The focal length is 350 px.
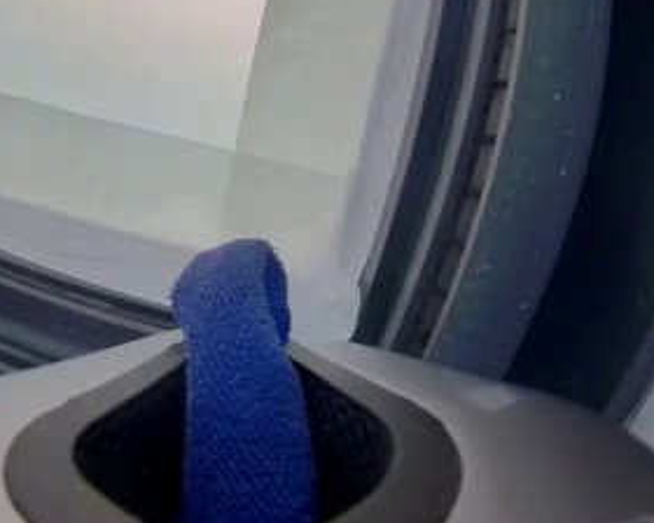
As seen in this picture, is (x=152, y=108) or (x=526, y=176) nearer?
(x=526, y=176)

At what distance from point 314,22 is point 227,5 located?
3.8 centimetres

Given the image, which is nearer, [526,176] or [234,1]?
[526,176]

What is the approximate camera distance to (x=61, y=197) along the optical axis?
0.138 meters

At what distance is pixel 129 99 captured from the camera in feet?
0.411

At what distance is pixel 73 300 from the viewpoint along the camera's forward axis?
0.355 ft

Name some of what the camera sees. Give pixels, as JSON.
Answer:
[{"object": "cloth", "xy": [239, 395]}]

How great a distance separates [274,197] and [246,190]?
0.51 inches

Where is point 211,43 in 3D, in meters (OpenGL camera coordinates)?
(-0.046, 0.090, -0.122)

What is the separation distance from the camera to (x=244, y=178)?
14.8 cm

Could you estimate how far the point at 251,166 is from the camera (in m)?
0.146

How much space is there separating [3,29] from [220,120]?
12.4 centimetres

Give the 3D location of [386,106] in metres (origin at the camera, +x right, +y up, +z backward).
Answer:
(0.026, 0.061, -0.134)

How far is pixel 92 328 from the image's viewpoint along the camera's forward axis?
107mm

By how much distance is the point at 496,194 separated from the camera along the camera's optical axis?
80mm

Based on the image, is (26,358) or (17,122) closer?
(26,358)

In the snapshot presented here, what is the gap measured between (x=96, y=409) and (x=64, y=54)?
15.0 cm

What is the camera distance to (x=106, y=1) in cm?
10.4
